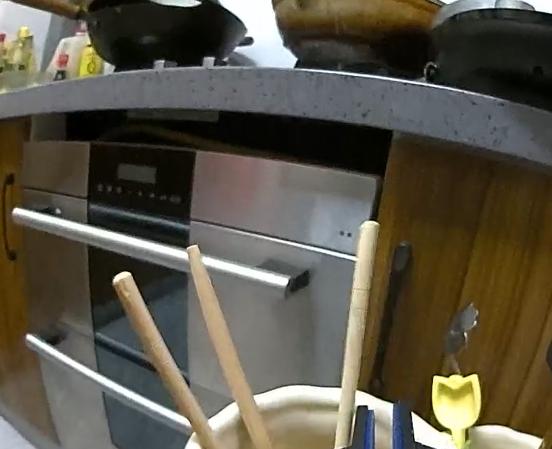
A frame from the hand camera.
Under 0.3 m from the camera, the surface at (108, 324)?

no

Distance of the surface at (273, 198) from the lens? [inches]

16.6 in

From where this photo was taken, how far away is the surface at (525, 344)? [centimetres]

32.6 cm

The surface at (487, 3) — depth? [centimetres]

28.4 cm

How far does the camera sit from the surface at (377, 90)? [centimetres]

33.5 cm

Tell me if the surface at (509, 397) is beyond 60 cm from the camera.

no

